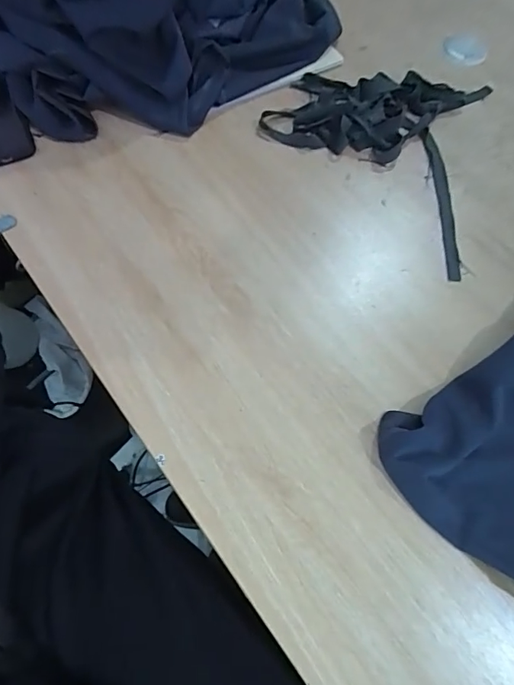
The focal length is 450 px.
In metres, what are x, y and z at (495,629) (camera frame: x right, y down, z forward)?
(0.191, 0.232, 0.360)

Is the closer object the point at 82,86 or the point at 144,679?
the point at 144,679

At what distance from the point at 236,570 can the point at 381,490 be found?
147 mm

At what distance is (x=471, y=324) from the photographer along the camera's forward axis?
495mm

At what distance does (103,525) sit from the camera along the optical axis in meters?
0.385

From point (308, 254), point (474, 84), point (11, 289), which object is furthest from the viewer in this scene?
point (11, 289)

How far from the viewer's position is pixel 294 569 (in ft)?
1.205

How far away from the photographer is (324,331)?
18.78 inches

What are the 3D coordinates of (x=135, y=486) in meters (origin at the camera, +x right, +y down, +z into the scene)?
(-0.113, 0.134, 0.394)

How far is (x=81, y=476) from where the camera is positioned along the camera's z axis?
0.395m

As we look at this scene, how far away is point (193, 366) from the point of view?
45.0cm

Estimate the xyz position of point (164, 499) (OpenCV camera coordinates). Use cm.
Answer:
(-8.4, 14.3, 38.8)

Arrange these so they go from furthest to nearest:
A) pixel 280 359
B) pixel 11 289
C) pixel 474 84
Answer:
pixel 11 289 > pixel 474 84 > pixel 280 359

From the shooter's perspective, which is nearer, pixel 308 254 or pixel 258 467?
pixel 258 467

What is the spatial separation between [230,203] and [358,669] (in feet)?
1.604

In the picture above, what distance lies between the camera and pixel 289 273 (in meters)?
0.510

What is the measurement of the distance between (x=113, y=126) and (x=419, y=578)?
24.98 inches

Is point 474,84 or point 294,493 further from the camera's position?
point 474,84

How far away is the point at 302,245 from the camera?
0.533 m

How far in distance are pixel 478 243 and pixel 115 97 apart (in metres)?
0.491

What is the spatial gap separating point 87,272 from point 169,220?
115 millimetres

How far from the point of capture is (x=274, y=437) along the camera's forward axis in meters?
0.421

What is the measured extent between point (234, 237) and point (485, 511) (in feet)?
1.231
